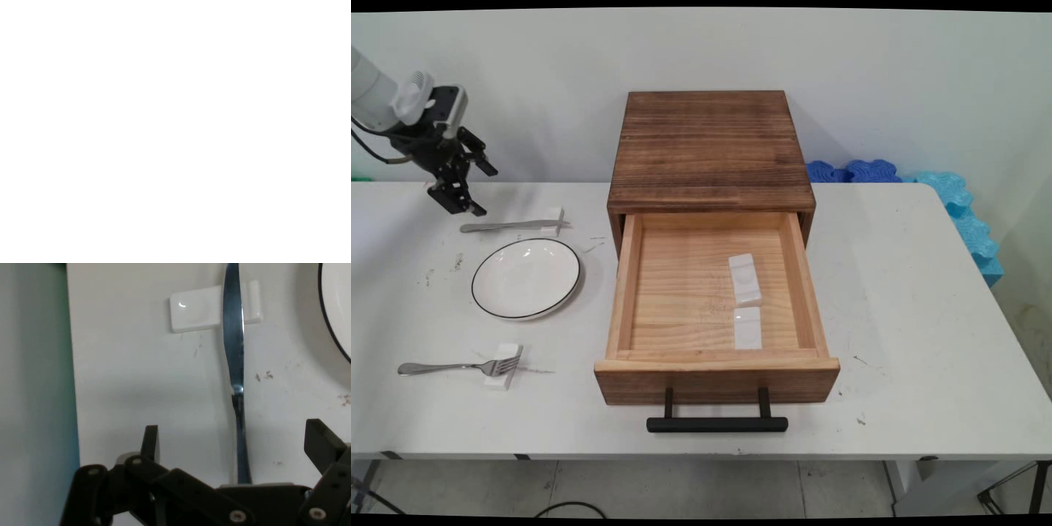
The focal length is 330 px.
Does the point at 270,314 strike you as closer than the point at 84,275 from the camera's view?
Yes

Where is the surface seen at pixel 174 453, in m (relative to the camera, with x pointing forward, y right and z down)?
(0.295, -0.001, 0.053)

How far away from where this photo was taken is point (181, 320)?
0.276 metres

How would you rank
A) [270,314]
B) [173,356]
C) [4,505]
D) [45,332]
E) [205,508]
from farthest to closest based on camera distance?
1. [45,332]
2. [4,505]
3. [173,356]
4. [270,314]
5. [205,508]

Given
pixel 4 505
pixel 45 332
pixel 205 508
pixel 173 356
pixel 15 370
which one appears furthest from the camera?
pixel 45 332

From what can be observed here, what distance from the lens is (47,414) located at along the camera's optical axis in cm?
47.8

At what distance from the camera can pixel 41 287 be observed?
1.622 ft

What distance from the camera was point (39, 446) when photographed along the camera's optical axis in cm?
45.4

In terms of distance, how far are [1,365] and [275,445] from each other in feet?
1.087

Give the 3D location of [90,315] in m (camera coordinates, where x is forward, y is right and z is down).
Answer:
(0.311, -0.080, -0.074)

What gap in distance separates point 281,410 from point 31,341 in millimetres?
355

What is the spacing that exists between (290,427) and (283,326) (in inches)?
3.24

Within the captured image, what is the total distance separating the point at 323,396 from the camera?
0.865 ft

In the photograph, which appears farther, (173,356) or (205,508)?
(173,356)

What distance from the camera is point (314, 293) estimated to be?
263 millimetres

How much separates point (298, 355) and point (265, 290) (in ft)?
0.193

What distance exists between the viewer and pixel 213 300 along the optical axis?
0.269 meters

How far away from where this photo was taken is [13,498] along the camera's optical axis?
0.401 metres

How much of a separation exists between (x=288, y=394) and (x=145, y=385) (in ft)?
0.401

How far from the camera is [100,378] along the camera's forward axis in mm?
310

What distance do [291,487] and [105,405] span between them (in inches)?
8.82

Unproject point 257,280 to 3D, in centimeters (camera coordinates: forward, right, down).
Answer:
(26.0, 6.3, -8.8)
